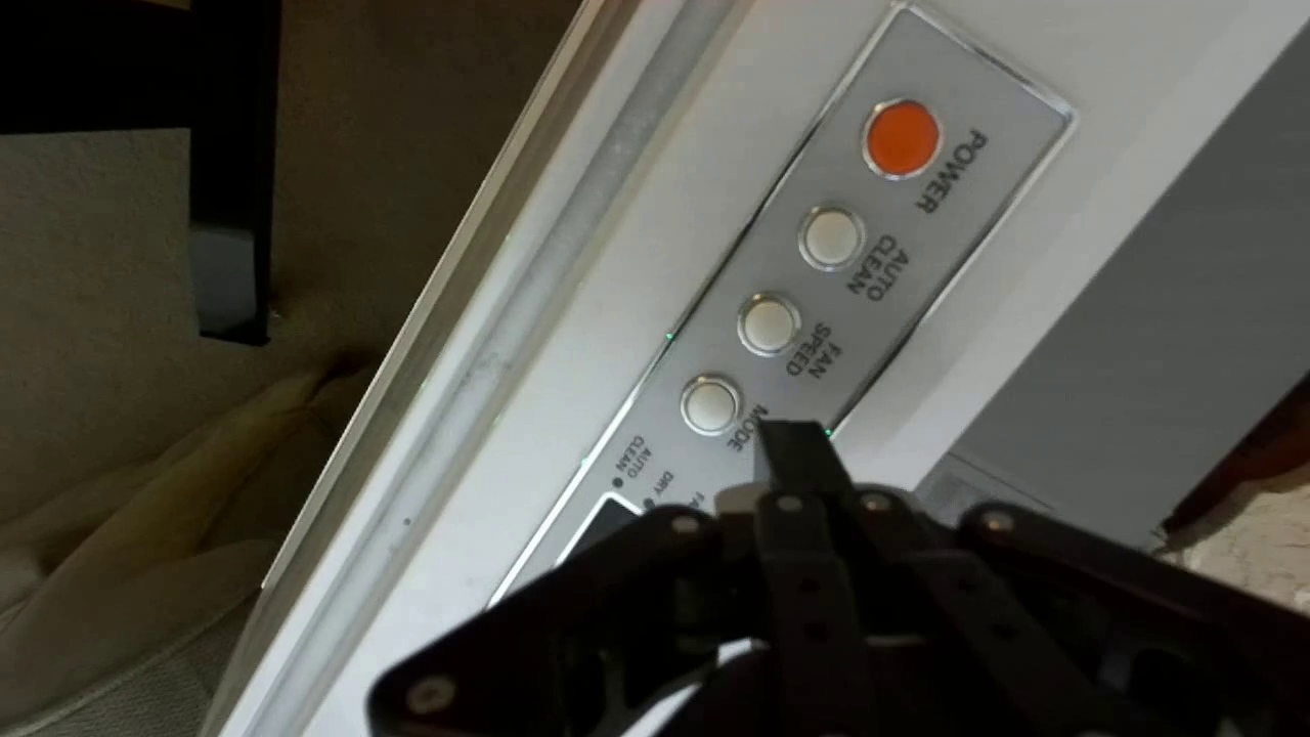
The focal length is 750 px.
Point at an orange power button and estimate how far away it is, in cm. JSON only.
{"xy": [901, 138], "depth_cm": 16.9}
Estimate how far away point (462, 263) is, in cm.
29.8
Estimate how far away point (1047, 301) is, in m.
0.176
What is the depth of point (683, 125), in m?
0.174
